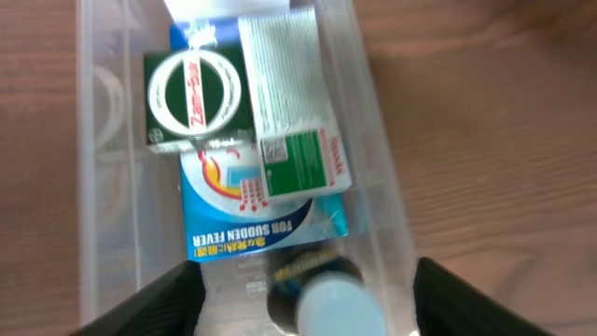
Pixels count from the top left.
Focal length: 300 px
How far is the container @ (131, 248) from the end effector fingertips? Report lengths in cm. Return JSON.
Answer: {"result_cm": 17.0}
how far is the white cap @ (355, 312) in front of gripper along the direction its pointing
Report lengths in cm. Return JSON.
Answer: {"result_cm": 1.7}
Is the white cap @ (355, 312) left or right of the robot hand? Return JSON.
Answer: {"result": "right"}
